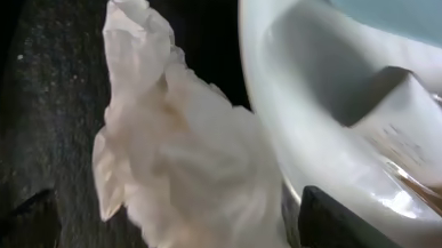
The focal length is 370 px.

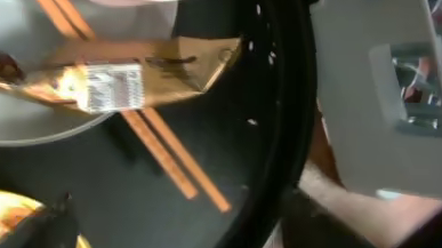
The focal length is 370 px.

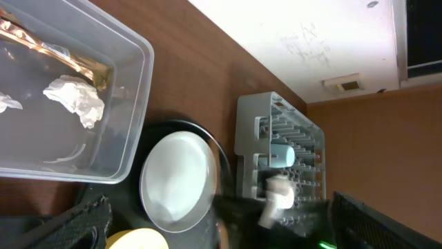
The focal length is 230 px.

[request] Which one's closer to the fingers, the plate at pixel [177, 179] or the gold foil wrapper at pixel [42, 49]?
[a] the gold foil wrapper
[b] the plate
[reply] a
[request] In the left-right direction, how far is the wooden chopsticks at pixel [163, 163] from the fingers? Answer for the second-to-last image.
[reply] 1.1 centimetres left
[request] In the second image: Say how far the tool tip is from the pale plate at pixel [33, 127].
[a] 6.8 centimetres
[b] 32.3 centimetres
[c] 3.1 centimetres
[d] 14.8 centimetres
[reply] d
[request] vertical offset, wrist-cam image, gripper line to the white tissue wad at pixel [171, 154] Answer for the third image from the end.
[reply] 1.8 centimetres up
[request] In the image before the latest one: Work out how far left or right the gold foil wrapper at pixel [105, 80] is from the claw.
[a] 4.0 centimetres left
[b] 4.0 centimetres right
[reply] a
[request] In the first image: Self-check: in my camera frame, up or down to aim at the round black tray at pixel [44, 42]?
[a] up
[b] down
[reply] a
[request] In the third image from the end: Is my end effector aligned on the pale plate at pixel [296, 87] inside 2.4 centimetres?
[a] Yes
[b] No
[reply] b
